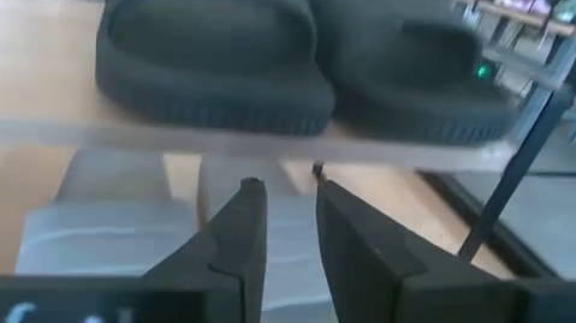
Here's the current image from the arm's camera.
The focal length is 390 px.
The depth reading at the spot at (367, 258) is 73 mm.
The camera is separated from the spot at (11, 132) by 125 mm.
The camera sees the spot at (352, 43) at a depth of 149 mm.
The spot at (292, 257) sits 229 mm from the camera.
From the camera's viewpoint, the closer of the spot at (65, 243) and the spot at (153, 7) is the spot at (153, 7).
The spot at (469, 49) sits 157 mm from the camera.
